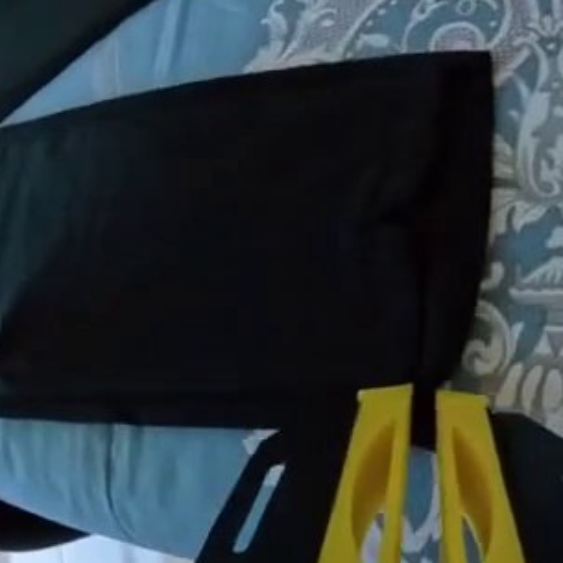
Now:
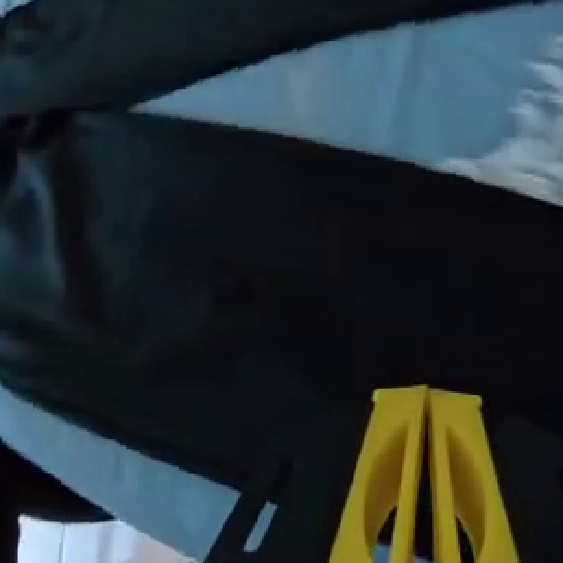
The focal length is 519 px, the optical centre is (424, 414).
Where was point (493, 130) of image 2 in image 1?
[249, 44]
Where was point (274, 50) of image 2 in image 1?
[83, 45]
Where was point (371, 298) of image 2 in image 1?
[161, 225]
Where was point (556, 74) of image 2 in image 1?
out of view
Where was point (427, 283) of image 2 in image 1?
[202, 196]
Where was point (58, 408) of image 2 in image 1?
out of view
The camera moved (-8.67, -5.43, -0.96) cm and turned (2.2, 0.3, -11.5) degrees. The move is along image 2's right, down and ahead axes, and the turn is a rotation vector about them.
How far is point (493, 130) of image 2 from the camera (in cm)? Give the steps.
Match in image 1: (249, 44)
Lens distortion: too large to triangulate
Estimated depth ≈ 23.4 cm
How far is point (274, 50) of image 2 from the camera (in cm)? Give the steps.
Match in image 1: (83, 45)
Lens distortion: too large to triangulate
Estimated depth ≈ 27.9 cm
